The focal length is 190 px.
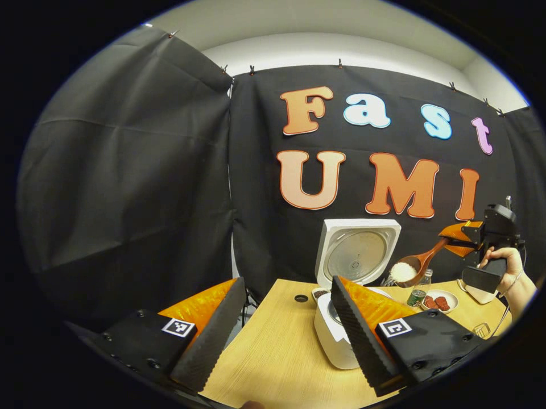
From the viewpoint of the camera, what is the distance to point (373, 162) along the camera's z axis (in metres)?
0.711

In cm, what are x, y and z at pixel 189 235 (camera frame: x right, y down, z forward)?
(-35.6, 14.7, 70.7)

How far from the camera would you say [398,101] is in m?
0.626

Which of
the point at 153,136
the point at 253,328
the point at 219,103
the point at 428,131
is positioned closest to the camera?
the point at 253,328

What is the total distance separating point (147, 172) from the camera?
1.647 ft

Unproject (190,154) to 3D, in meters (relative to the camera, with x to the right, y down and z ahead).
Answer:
(-0.358, -0.243, 0.698)

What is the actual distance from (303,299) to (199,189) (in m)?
0.706

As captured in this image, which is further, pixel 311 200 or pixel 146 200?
pixel 311 200

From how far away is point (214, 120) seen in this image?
0.823 metres

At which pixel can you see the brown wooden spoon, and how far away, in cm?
[419,266], 26.8 cm

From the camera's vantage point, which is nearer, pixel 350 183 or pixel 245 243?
pixel 350 183

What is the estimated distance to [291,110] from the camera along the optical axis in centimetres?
83.3

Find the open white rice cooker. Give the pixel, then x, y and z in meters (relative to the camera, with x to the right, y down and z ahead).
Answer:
(341, 335), at (0.141, 0.326, 0.277)

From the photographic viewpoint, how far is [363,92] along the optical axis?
689mm

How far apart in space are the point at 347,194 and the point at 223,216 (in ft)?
2.086

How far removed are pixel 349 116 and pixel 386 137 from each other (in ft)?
0.704

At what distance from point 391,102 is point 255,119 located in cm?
75.2

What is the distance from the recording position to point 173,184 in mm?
621

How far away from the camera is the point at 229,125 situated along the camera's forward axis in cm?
95.1
